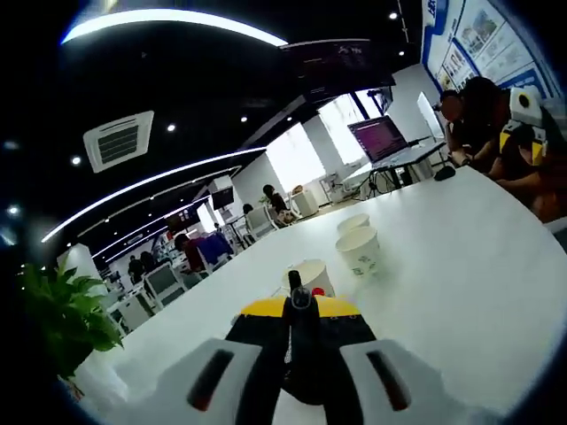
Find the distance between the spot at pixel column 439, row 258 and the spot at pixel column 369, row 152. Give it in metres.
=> 0.68 m
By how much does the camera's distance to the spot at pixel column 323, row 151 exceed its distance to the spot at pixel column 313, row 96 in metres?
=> 4.08 m
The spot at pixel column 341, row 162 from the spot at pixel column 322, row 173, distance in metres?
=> 0.60 m
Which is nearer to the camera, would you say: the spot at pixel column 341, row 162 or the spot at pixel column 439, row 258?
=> the spot at pixel column 439, row 258
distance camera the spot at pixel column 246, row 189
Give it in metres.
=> 5.65 m
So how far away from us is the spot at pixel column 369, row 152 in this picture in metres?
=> 0.79 m
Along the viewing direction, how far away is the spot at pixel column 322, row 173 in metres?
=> 4.96 m
